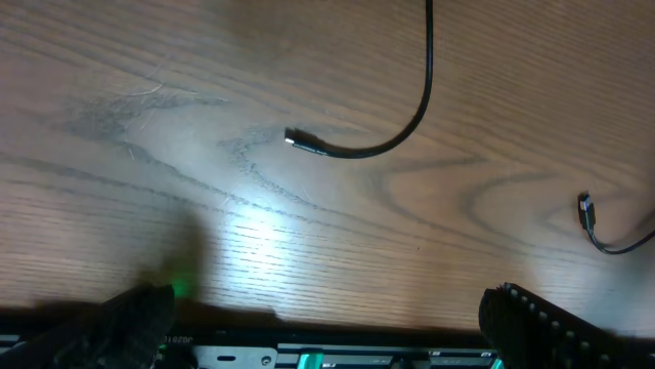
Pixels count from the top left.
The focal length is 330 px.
Seen from the camera, the surface at x=219, y=306 lies at a depth of 301 millimeters.
The distance from the camera to the surface at x=297, y=24 is 220 millimeters.
As far as I can tell, the surface at x=425, y=302 is 350 millimeters from the camera.
Of the surface at x=266, y=320 and the surface at x=218, y=128, nearest the camera position is the surface at x=218, y=128.
The surface at x=441, y=316 sits deeper in the scene than the surface at x=360, y=210, by 75 millimeters.
The vector from the surface at x=441, y=316 to the surface at x=297, y=24 has a length of 323 millimeters.
